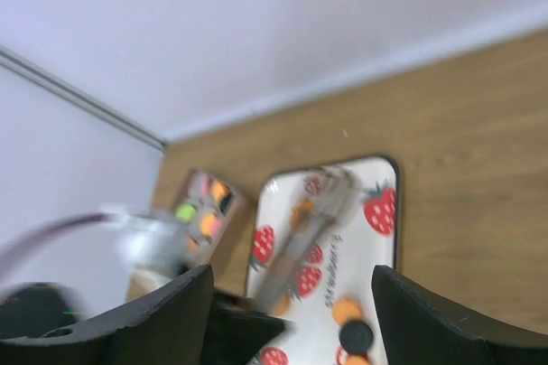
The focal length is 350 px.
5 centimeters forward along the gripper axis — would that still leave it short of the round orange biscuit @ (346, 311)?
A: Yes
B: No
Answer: A
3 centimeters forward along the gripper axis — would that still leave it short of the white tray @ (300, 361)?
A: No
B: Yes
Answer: B
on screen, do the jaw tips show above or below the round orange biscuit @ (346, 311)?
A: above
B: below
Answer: A
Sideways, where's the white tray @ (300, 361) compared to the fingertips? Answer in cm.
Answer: right: 1.2 centimeters
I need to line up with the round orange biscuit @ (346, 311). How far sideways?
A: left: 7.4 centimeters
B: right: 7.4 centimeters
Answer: B
